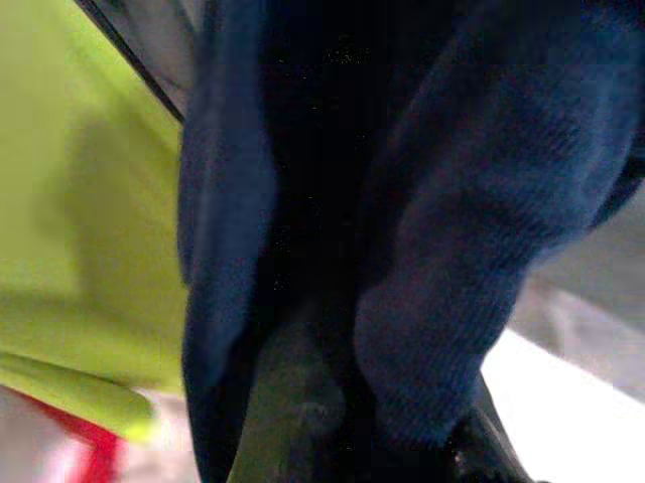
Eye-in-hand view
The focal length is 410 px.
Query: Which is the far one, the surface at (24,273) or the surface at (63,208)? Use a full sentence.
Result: Between the surface at (24,273) and the surface at (63,208), the object deeper in the scene is the surface at (63,208).
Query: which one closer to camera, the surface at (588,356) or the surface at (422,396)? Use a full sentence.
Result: From the camera's viewpoint, the closer of the surface at (588,356) and the surface at (422,396) is the surface at (422,396).
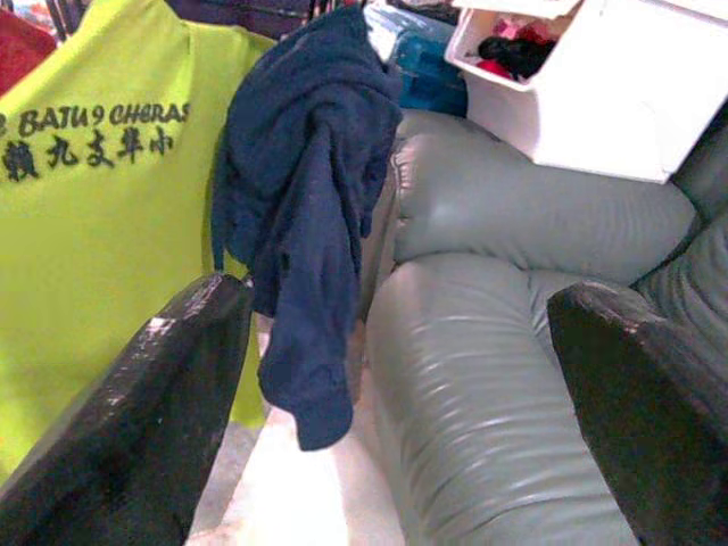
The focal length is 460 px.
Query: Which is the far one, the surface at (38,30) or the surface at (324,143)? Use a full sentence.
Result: Between the surface at (38,30) and the surface at (324,143), the object deeper in the scene is the surface at (38,30).
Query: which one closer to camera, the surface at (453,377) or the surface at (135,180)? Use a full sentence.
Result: From the camera's viewpoint, the closer of the surface at (453,377) and the surface at (135,180) is the surface at (135,180).
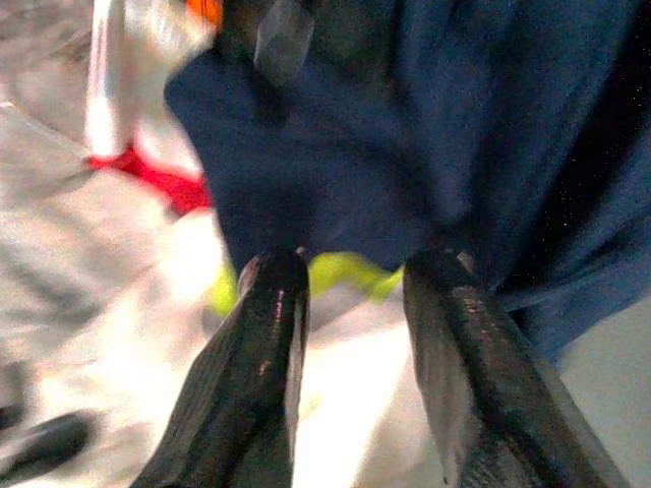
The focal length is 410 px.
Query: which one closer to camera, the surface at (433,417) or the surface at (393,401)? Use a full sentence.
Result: From the camera's viewpoint, the closer of the surface at (433,417) and the surface at (393,401) is the surface at (433,417).
